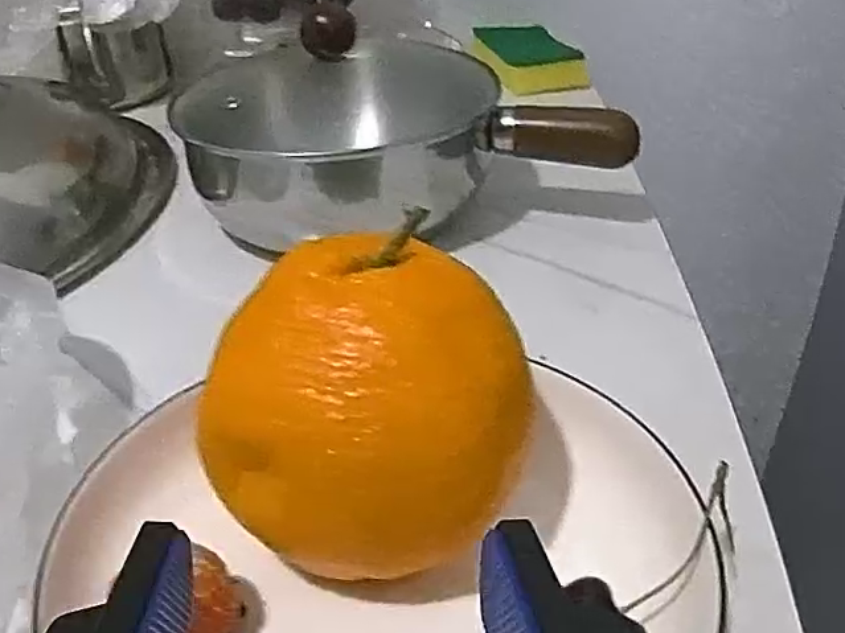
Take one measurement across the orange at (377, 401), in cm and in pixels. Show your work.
True size: about 8.7 cm
Edge pixels: (265, 542), (478, 276)
Apparent size = sqrt((478 - 265)^2 + (542 - 276)^2) = 341 px
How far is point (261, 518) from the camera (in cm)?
20.3
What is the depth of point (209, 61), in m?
0.625
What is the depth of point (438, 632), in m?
0.213
